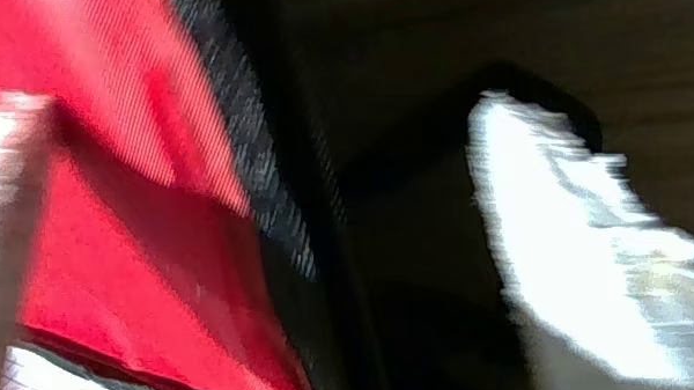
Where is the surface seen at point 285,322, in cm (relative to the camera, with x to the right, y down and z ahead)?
(-1.1, 2.2, 13.3)

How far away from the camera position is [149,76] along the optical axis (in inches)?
4.50

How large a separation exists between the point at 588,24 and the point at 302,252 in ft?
0.670

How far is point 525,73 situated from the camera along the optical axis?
0.307 m

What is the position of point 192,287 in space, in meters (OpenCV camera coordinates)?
(-0.030, 0.018, 0.145)

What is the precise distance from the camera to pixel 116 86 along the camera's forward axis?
120mm

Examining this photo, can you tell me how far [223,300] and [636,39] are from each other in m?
0.203

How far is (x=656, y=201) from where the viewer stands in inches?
11.46

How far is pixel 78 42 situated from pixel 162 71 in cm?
1.8

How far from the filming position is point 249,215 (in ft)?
0.399

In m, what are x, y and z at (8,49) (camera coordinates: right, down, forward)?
(-0.062, -0.027, 0.128)

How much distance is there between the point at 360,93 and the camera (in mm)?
340

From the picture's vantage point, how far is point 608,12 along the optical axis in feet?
0.944

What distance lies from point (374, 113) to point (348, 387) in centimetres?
21.6

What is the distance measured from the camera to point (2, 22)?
0.408ft

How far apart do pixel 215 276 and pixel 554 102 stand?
0.195 meters

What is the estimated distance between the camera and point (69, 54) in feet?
0.395
